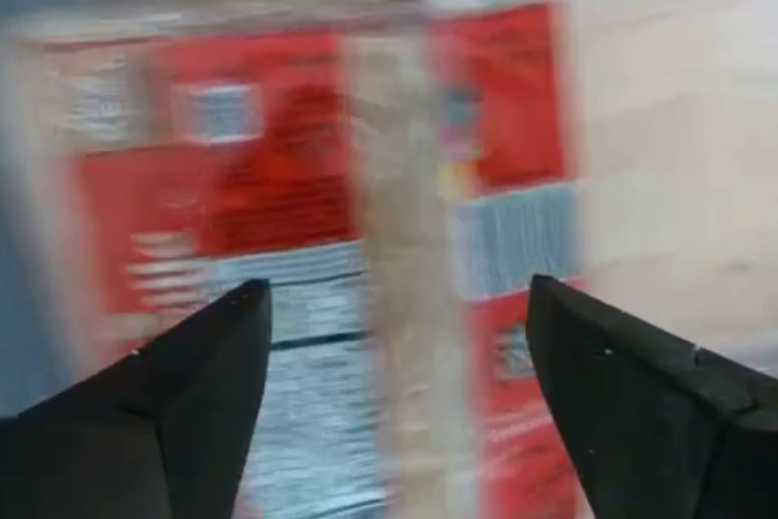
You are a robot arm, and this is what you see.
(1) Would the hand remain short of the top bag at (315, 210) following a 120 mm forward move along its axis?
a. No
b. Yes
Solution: a
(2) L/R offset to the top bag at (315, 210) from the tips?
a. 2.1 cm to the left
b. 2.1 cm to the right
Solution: a
